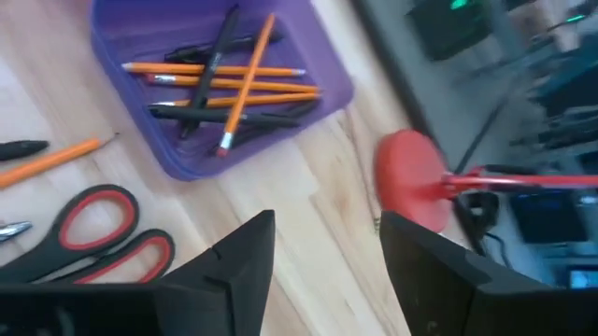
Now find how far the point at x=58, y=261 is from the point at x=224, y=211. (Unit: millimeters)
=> approx. 110 mm
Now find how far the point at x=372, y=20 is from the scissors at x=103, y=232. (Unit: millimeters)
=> approx. 421 mm
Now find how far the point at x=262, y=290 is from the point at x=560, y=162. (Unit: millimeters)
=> approx. 3528 mm
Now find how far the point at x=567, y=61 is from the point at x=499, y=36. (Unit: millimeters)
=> approx. 949 mm
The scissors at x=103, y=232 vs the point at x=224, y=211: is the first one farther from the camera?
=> no
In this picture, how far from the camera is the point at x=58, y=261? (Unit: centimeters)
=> approx. 17.0 cm
